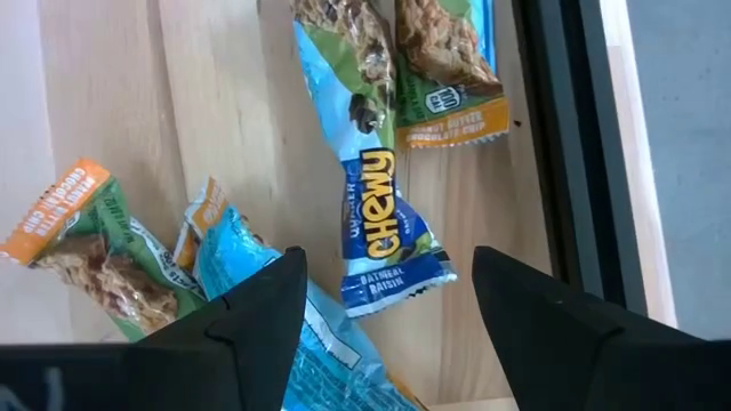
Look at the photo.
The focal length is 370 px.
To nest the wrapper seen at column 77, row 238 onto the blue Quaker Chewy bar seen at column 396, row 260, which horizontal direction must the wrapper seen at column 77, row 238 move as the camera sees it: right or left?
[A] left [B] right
B

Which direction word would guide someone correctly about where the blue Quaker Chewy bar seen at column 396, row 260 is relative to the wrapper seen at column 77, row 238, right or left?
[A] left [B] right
B

